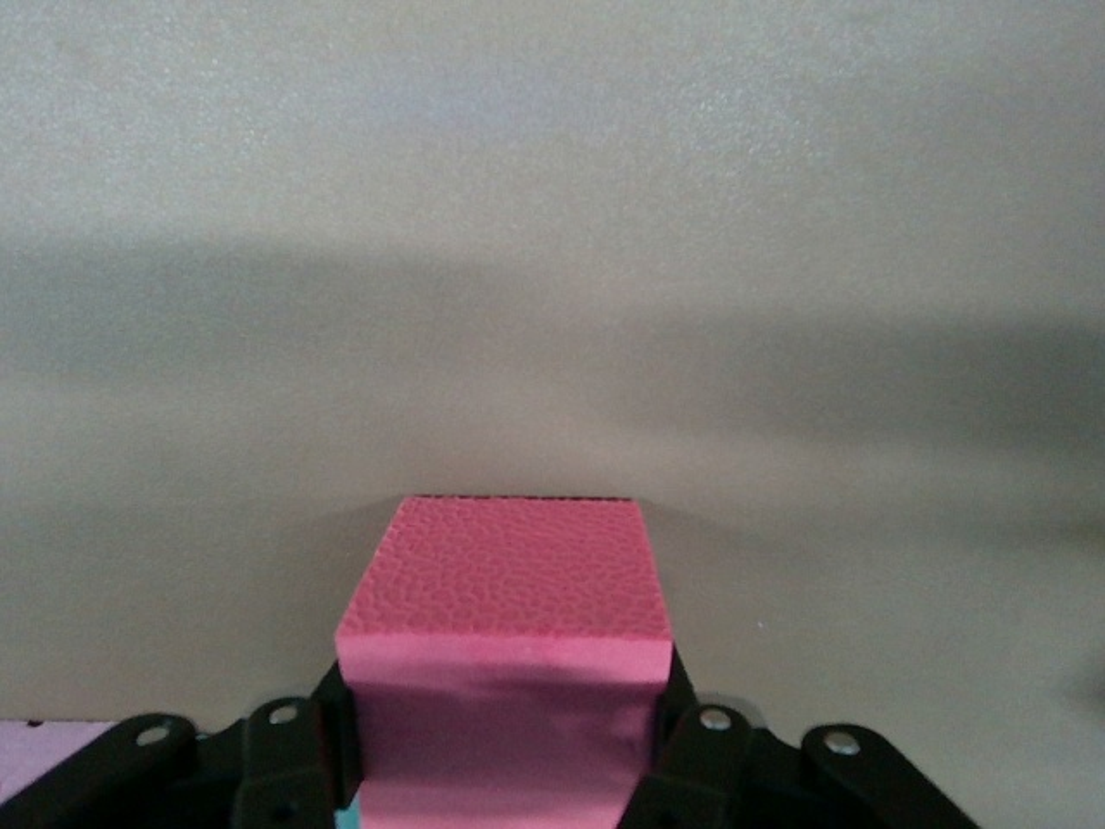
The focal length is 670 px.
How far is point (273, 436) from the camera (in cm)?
16.7
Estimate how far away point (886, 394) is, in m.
0.167
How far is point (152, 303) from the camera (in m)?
0.156
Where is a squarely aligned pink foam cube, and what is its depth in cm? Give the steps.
Position in the image: (505, 631)
Endpoints: (340, 663), (669, 663)
Size in the image = 669 - 340 = 329 px
True size ~ 5.9 cm
Depth = focal length * true size / size in the image = 670 * 5.9 / 329 = 12.0 cm
